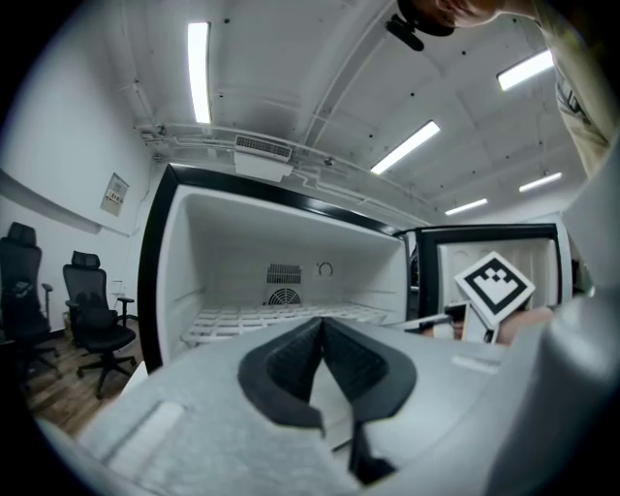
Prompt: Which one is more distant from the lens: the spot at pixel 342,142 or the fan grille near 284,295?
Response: The farther one is the spot at pixel 342,142.

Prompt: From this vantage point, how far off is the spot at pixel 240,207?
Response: Depth: 14.8 centimetres.

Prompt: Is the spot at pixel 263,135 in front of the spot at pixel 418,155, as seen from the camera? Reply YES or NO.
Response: YES

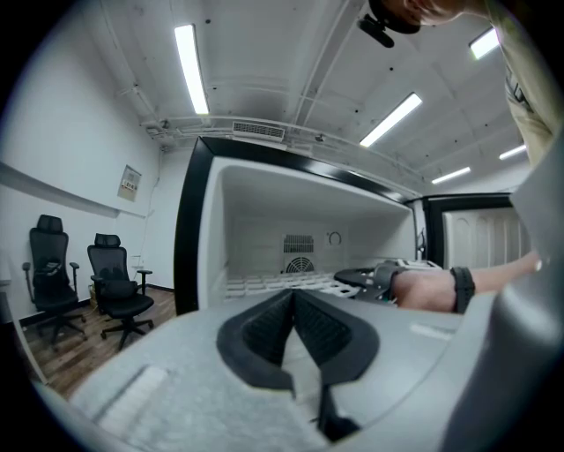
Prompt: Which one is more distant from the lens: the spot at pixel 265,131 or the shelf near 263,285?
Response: The farther one is the spot at pixel 265,131.

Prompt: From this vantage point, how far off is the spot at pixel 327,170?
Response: Depth: 15.4 centimetres.

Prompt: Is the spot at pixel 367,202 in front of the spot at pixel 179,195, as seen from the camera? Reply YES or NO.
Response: YES

